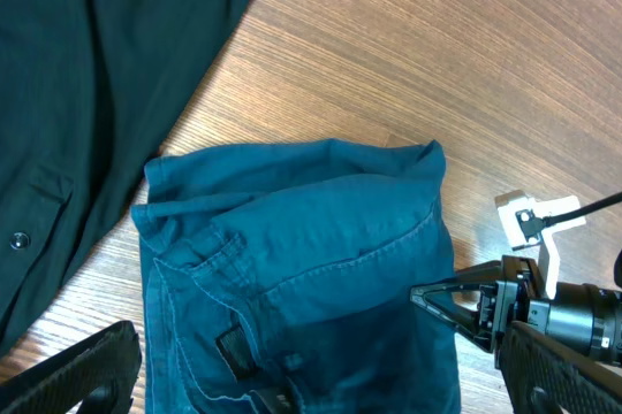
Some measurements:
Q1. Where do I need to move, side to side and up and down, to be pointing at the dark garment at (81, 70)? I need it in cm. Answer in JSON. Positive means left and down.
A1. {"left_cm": 16.5, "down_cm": -4.5}

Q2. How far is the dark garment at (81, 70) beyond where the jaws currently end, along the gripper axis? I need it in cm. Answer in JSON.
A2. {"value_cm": 19.7}

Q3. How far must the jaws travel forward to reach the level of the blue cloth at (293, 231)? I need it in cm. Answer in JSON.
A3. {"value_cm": 19.0}

